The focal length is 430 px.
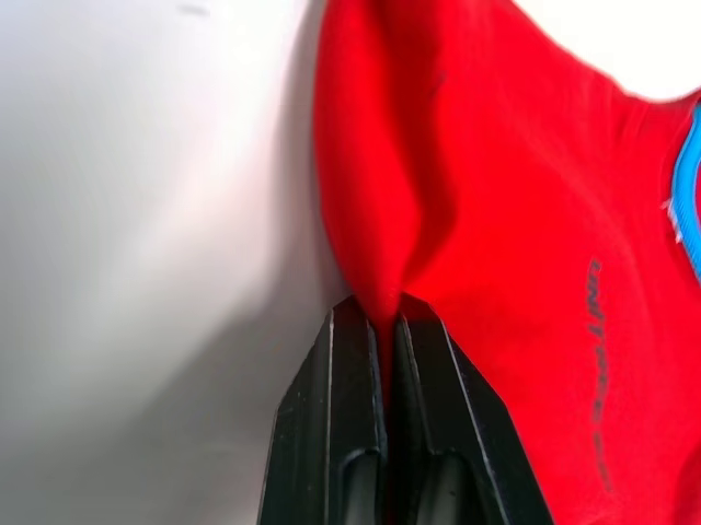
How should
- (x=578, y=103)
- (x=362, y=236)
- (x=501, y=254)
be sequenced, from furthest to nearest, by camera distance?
1. (x=578, y=103)
2. (x=501, y=254)
3. (x=362, y=236)

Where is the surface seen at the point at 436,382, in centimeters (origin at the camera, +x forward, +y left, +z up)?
(6.5, -1.3, -1.8)

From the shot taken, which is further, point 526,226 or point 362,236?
point 526,226

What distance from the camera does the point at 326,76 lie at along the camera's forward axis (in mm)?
88

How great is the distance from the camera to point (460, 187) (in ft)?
0.316

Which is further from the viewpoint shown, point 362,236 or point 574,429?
point 574,429

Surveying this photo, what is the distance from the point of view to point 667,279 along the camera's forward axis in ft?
0.532

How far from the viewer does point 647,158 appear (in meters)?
0.168

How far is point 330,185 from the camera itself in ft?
0.281

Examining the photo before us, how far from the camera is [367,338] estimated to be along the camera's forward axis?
0.231 feet

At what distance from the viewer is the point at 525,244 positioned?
0.113 metres

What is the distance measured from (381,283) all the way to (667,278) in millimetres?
142

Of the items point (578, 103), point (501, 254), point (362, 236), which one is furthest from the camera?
point (578, 103)

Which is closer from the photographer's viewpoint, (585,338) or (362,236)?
(362,236)

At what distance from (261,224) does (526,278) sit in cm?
6.9

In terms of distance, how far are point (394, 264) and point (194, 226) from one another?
39 mm

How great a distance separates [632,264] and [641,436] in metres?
0.055

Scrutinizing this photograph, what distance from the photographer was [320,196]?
93mm

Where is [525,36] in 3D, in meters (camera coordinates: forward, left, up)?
(0.129, -0.053, 0.068)

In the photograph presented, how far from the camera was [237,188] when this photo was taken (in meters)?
0.087

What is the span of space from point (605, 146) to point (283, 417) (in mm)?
152

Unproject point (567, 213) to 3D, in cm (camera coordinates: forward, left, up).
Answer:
(12.4, -6.3, 1.3)
